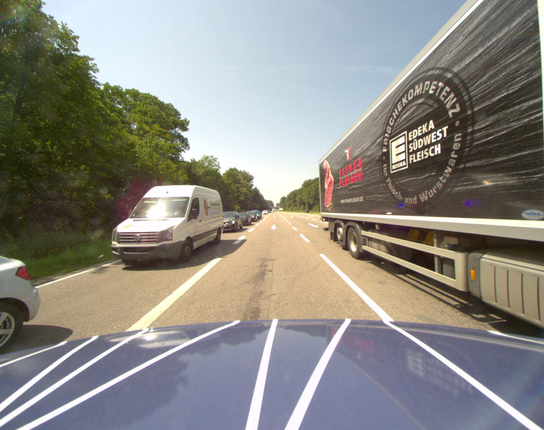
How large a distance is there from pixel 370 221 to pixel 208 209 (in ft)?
21.0

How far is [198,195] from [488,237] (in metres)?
7.91

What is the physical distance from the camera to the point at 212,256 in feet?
27.0

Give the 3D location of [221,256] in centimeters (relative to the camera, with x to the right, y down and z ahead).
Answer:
(-184, 154, 799)

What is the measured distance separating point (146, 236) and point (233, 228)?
9.81 meters

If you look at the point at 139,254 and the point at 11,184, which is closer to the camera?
the point at 139,254

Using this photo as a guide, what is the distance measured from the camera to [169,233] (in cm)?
626

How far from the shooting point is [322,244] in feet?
32.0

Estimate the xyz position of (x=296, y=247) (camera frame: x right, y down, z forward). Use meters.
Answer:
(1.07, 1.39, 9.20)

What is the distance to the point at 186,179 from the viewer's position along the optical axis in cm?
3499

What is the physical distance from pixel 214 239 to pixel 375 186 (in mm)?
7291

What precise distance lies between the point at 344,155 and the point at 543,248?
5.28m

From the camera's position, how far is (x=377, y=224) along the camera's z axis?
4.64 meters

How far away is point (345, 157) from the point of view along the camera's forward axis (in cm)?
631

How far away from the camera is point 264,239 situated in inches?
476

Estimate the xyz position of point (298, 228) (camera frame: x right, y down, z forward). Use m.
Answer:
(2.24, 1.13, 17.77)

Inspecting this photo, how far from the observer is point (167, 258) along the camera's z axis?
5.89 meters

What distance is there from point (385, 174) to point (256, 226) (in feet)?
60.9

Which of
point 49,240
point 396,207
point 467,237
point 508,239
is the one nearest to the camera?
point 508,239

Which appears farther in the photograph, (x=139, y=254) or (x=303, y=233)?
(x=303, y=233)

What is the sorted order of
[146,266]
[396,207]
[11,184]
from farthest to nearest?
[11,184]
[146,266]
[396,207]

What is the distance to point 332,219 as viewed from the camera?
8.21 m

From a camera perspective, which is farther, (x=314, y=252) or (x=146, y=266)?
(x=314, y=252)
